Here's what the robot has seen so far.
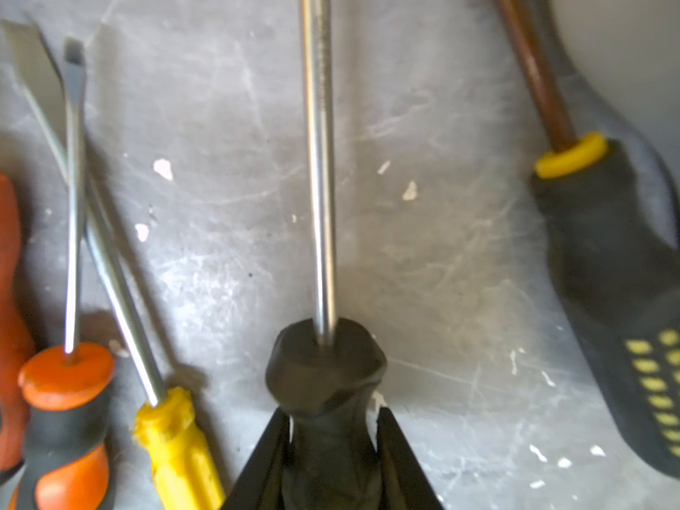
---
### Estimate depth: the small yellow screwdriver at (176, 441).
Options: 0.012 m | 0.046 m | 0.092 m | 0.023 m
0.092 m

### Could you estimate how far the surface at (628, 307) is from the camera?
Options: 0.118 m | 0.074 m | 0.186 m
0.074 m

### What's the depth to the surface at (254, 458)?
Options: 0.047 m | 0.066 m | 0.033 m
0.066 m

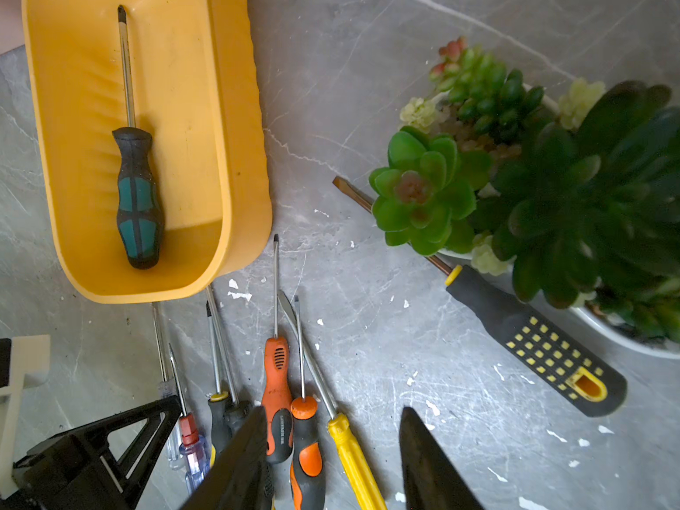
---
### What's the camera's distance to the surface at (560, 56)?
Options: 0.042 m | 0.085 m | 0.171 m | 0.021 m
0.171 m

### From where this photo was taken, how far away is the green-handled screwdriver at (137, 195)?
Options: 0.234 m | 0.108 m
0.234 m

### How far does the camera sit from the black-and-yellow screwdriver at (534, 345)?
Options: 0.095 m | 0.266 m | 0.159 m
0.159 m

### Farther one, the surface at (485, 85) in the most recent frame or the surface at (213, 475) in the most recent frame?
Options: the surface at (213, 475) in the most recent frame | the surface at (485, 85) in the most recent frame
the surface at (485, 85) in the most recent frame

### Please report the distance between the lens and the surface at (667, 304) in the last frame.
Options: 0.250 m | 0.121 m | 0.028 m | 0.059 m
0.121 m

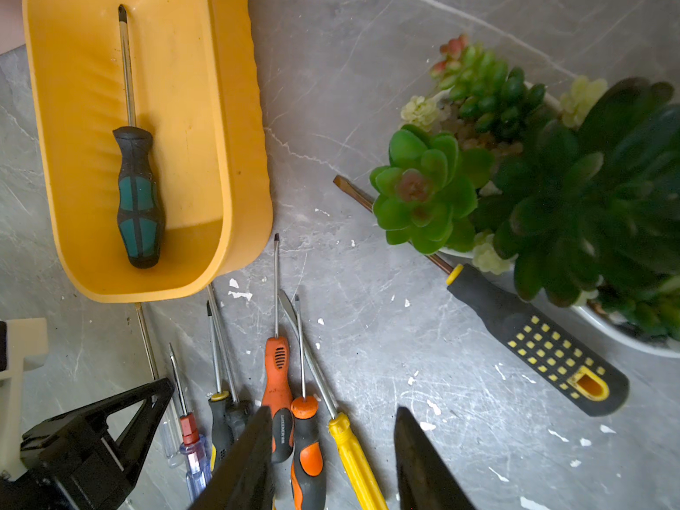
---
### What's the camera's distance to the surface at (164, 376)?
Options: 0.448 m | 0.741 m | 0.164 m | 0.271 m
0.271 m

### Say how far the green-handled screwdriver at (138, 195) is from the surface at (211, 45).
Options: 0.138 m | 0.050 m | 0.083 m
0.138 m

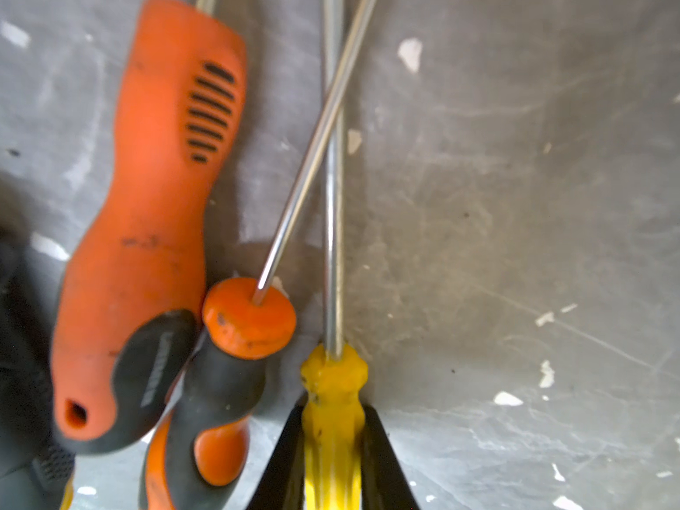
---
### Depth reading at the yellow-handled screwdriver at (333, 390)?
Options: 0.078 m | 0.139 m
0.078 m

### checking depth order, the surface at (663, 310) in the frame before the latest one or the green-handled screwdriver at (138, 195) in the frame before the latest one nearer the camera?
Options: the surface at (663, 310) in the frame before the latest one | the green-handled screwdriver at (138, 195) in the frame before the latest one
the surface at (663, 310) in the frame before the latest one

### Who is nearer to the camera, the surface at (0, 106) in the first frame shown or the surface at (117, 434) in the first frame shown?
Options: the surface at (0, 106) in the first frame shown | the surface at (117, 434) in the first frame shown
the surface at (0, 106) in the first frame shown

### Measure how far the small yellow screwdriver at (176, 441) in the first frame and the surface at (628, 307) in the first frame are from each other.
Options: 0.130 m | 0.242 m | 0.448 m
0.130 m

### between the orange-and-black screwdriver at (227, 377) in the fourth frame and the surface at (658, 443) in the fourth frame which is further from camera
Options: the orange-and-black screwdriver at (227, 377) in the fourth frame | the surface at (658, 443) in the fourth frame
the surface at (658, 443) in the fourth frame

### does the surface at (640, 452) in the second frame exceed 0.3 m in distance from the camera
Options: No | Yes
No

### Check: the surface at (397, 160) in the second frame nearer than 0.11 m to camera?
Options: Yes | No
No

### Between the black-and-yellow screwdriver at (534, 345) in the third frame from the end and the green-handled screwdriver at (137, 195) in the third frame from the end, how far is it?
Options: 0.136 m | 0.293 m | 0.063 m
0.293 m

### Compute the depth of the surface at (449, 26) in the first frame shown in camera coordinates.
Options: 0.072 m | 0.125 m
0.072 m

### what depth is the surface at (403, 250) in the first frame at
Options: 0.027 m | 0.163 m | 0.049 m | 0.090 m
0.090 m

